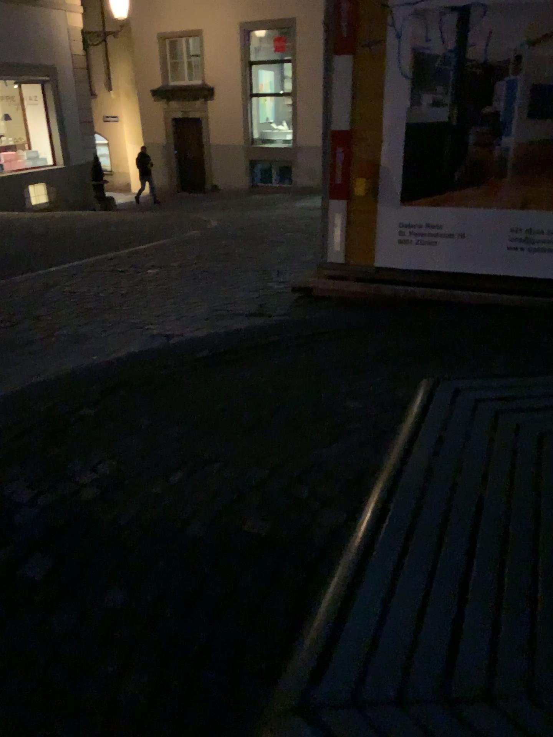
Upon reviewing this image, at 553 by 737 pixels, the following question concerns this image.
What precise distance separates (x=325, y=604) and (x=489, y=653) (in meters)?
0.31

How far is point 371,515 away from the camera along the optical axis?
1.47 m

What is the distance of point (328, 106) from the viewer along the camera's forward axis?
4543 millimetres

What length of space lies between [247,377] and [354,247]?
82.0 inches

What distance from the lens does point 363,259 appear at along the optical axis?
489cm

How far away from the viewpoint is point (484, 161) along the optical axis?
4277 millimetres

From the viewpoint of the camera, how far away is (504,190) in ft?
14.0

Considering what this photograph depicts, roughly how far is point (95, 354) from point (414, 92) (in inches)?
114

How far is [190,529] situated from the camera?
2.05 m

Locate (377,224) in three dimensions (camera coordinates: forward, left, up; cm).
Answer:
(468, -79, 105)

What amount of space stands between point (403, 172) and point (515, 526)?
11.7 ft

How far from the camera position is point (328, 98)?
4516mm

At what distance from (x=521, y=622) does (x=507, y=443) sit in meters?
0.69

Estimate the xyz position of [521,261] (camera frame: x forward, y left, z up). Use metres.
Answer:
(4.38, -1.78, 0.71)

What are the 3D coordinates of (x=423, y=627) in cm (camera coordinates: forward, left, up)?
(119, -29, -53)

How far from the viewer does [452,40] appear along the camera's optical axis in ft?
13.4

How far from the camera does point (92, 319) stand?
472 centimetres
